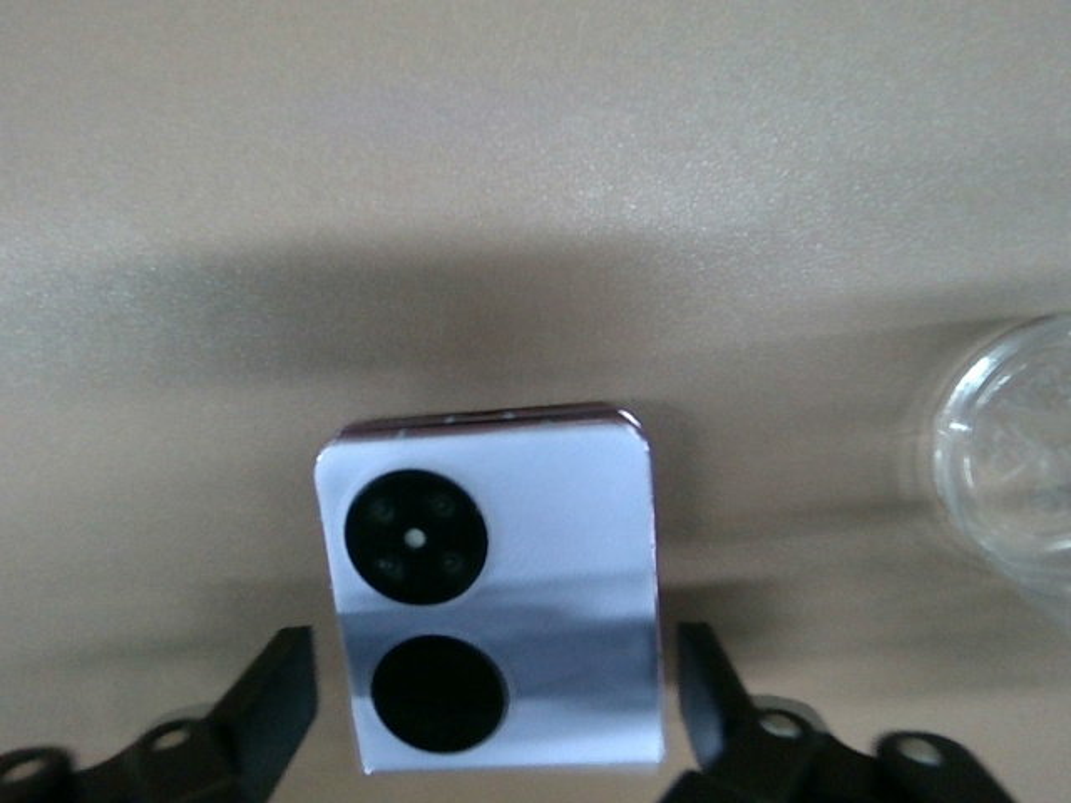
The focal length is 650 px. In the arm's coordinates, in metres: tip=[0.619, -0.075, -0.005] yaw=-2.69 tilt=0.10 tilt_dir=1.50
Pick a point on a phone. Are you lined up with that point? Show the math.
Phone: pixel (489, 536)
Going straight down, the gripper lands at: (496, 639)
Error right in the picture ≈ 0.001 m
Error up in the picture ≈ 0.035 m
Picture right, in the arm's axes = (cos(yaw), sin(yaw)) = (cos(-2.69), sin(-2.69)) = (-0.900, -0.436)
Picture up, in the arm's axes = (-sin(yaw), cos(yaw)) = (0.436, -0.900)
Move = error right * picture right + error up * picture up = 0.001 * (-0.900, -0.436) + 0.035 * (0.436, -0.900) = (0.014, -0.032) m
Target = tip + move = (0.619, -0.075) + (0.014, -0.032) = (0.633, -0.107) m
Distance to move = sqrt(0.014^2 + (-0.032)^2) = 0.035 m
Lined up (within 0.02 m)? 0.035 >= 0.02, so no
